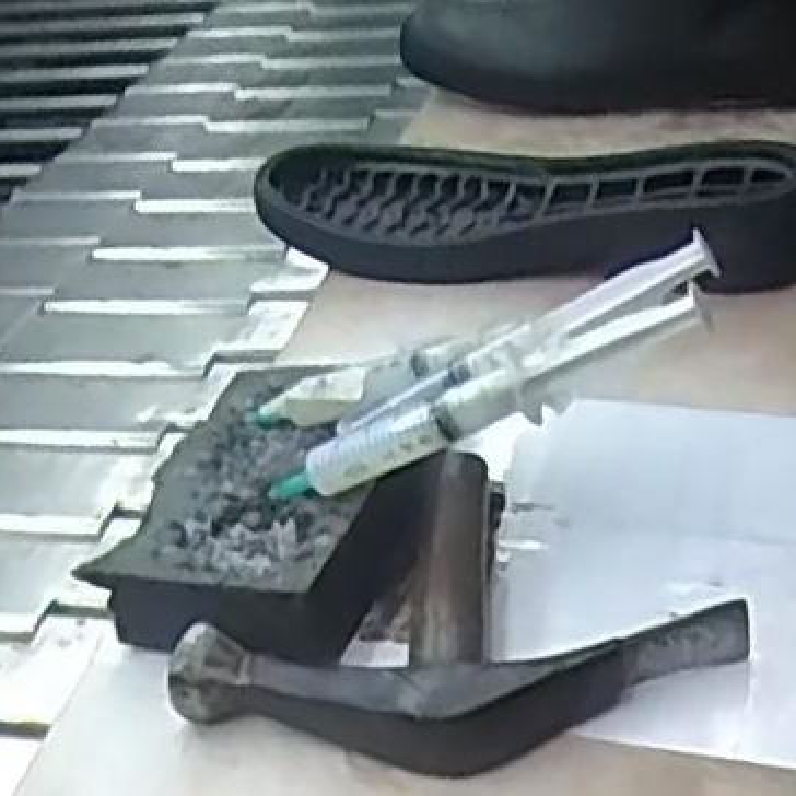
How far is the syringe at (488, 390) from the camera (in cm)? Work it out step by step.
Edge pixels: (273, 499), (703, 311)
Physical size: about 14.8 cm
Size in pixels = sqrt((703 - 273)^2 + (499 - 311)^2) = 469 px
Focal length: about 1400 px
Distance = focal length * physical size / size in pixels = 1400 * 14.8 / 469 = 44.2 cm
